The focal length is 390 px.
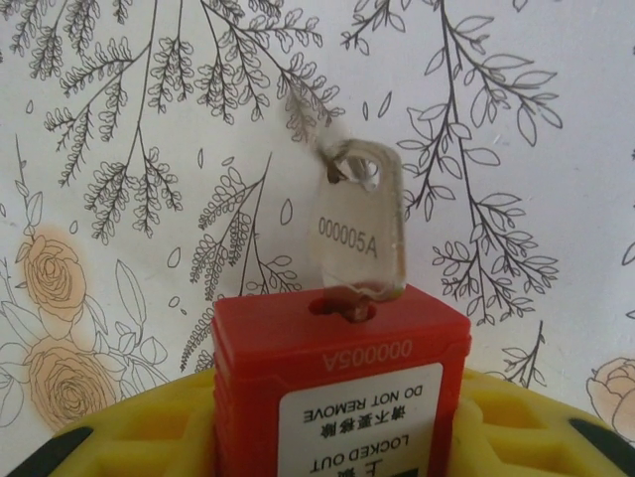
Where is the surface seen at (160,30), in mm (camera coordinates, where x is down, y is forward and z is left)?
(-53, 98, 41)

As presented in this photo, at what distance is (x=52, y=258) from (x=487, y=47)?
0.447 ft

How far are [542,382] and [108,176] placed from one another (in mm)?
124

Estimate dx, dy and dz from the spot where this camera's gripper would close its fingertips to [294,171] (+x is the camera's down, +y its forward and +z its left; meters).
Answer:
(-0.051, 0.001, 0.008)

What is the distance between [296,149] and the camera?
0.093 m

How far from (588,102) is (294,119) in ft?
0.201

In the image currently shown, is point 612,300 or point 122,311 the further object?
point 122,311

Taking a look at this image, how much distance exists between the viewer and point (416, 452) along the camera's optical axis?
0.206 ft

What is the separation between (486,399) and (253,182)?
0.231 ft

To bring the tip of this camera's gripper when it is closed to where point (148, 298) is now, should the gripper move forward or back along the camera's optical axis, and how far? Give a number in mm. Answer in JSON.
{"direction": "forward", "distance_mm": 21}

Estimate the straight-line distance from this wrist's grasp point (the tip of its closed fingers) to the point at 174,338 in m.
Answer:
0.050

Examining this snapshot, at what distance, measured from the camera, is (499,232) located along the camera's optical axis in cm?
8.3

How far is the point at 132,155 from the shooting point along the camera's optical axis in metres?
0.107

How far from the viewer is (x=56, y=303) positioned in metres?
0.126

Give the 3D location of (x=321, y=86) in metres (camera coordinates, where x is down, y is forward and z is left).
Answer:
(-0.035, 0.089, 0.000)

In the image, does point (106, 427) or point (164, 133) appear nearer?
point (106, 427)

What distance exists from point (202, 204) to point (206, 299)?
0.088 ft

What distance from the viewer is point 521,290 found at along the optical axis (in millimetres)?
84

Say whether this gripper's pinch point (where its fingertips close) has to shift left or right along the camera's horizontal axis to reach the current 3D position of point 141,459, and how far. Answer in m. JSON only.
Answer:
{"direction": "left", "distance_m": 0.029}

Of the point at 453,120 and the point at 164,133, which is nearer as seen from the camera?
the point at 453,120

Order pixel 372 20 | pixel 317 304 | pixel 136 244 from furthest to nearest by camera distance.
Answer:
pixel 136 244
pixel 372 20
pixel 317 304

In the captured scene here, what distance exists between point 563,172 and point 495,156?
0.013 m

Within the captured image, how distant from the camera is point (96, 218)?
0.115 meters

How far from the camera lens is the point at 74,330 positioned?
12.6 centimetres

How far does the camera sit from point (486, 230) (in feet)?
0.275

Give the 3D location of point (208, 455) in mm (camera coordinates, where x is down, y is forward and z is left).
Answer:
(38, 68, 20)

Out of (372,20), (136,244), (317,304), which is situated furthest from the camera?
(136,244)
